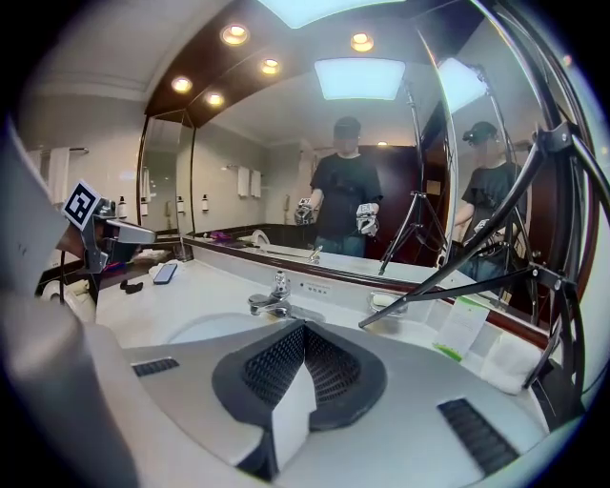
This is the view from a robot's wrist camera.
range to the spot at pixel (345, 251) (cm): 107
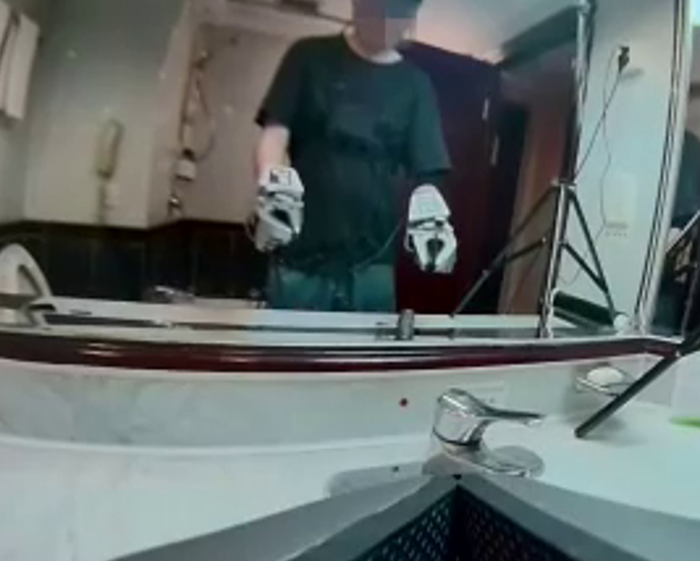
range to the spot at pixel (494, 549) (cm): 8
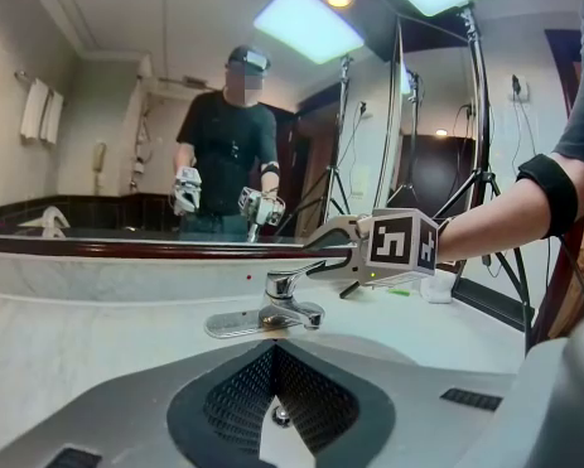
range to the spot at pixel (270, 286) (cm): 34
